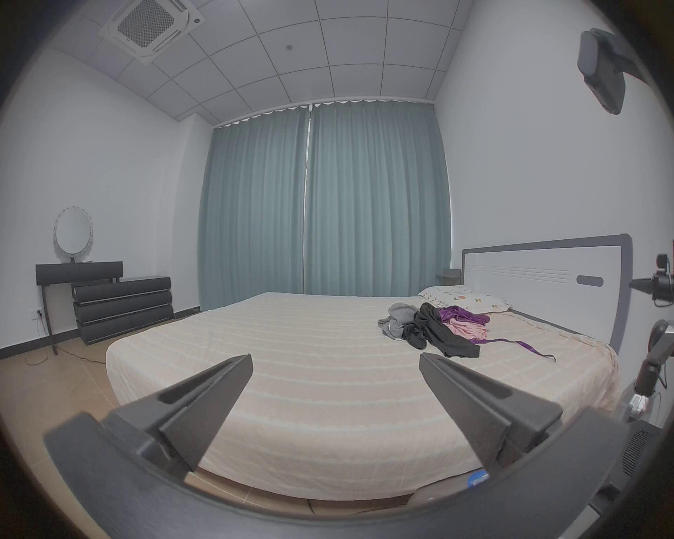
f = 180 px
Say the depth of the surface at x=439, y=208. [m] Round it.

1.9

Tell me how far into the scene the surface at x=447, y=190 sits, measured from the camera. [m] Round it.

1.8

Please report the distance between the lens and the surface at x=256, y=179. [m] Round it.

2.1

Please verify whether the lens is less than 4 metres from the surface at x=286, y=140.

Yes

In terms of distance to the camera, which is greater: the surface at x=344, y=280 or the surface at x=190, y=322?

surface at x=344, y=280

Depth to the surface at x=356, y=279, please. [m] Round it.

2.0

